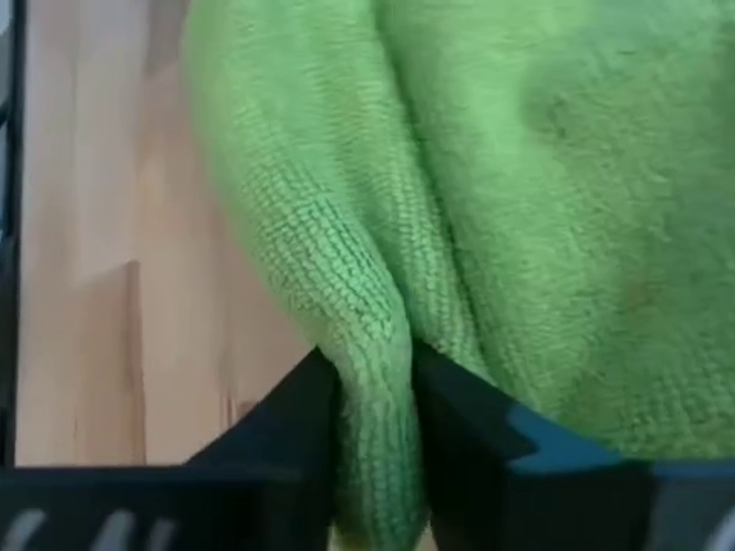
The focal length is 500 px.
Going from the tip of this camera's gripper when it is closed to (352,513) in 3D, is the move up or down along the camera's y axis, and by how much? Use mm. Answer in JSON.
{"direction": "down", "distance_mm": 23}

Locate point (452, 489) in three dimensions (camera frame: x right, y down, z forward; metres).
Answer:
(0.013, 0.033, 0.077)

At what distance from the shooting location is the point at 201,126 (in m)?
0.122

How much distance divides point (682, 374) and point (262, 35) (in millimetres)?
121

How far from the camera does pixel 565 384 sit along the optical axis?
0.105 metres

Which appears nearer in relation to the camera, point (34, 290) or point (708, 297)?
point (708, 297)

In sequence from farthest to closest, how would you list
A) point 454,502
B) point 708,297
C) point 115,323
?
point 115,323
point 708,297
point 454,502

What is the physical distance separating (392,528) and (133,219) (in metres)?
0.110

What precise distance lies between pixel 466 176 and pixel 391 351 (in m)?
0.047

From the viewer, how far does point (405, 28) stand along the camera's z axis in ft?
0.421

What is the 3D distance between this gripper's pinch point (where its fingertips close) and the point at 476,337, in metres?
0.023

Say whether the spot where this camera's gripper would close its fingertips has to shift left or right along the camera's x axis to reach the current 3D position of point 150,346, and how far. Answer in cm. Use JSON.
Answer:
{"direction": "left", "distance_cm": 6.2}

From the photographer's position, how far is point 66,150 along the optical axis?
165mm

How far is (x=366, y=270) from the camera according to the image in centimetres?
10.3

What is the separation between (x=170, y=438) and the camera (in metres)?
0.127

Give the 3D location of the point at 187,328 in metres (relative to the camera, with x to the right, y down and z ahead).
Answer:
(-0.048, 0.014, 0.129)

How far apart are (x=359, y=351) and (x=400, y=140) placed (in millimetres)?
56

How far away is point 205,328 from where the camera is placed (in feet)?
0.414

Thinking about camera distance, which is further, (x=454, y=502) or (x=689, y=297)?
(x=689, y=297)

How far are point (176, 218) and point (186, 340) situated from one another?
0.034 m

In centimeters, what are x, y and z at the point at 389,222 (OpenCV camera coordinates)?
(0.5, -1.2, 11.4)

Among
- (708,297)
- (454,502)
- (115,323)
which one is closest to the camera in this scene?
(454,502)

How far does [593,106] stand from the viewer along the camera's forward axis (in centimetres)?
11.6

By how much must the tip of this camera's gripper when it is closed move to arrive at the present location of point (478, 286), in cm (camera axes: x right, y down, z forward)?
(2.3, -1.6, 0.3)

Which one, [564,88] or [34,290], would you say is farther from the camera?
[34,290]

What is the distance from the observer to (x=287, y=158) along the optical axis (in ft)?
0.367
